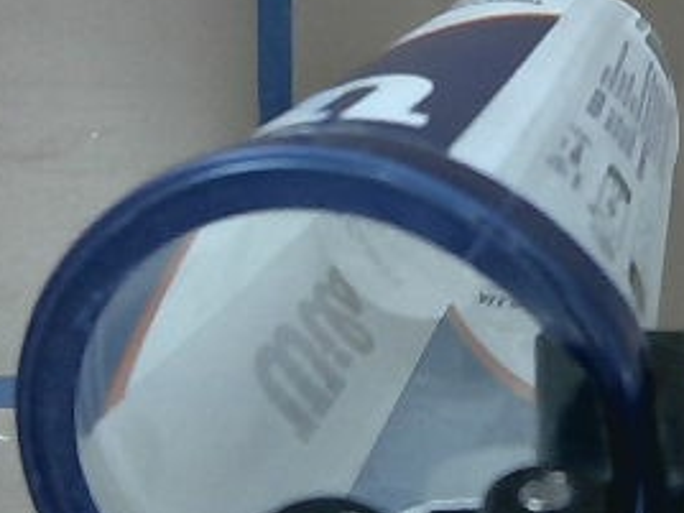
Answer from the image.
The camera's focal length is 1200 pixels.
<question>Please tell me whether the spot at (246, 358) or the spot at (190, 1) is farther from the camera.
a) the spot at (190, 1) b) the spot at (246, 358)</question>
<answer>a)</answer>
<question>i need the depth for the spot at (6, 11)
a) 33.0 cm b) 52.3 cm c) 20.9 cm</question>
<answer>a)</answer>
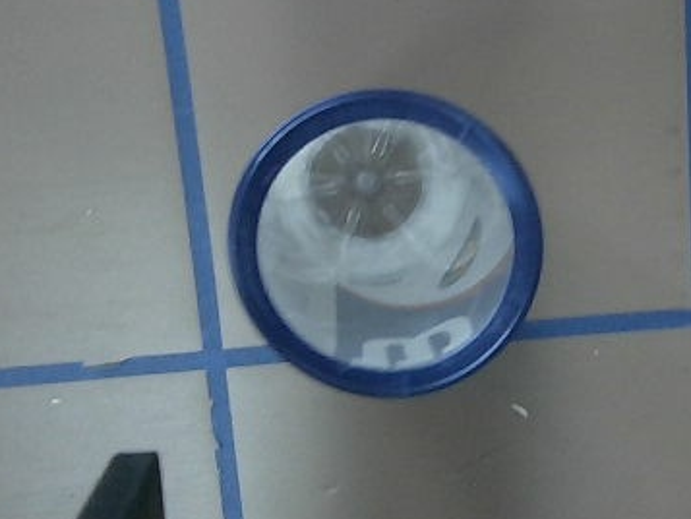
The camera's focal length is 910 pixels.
<question>i need the depth for the spot at (95, 37)
a) 28.2 cm b) 41.5 cm</question>
<answer>b)</answer>
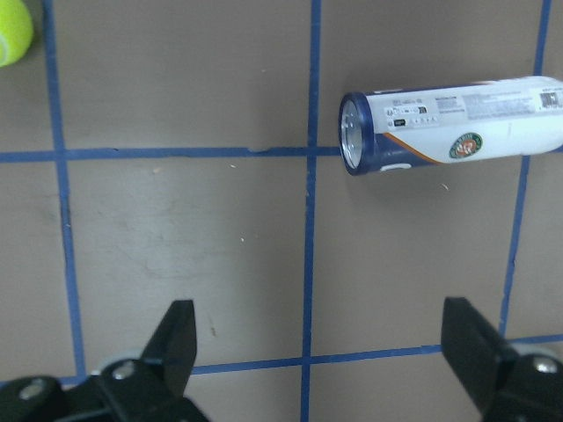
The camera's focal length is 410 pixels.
<question>i need the depth for the spot at (222, 216)
a) 94.9 cm b) 63.2 cm c) 42.0 cm</question>
<answer>c)</answer>
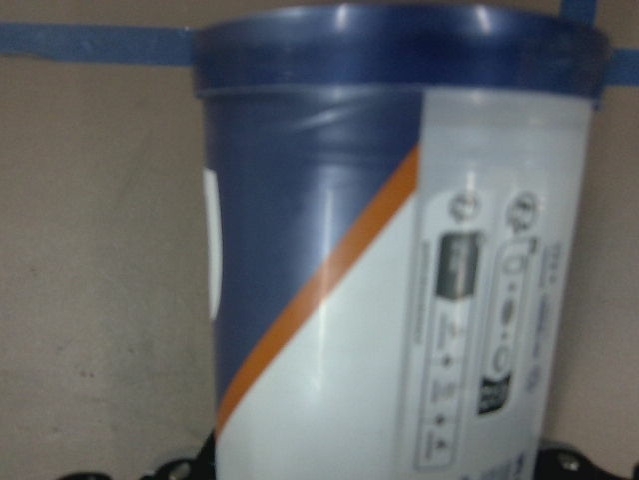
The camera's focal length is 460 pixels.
<question>i need the depth for the spot at (525, 446)
a) 4.2 cm b) 8.7 cm c) 17.9 cm</question>
<answer>b)</answer>
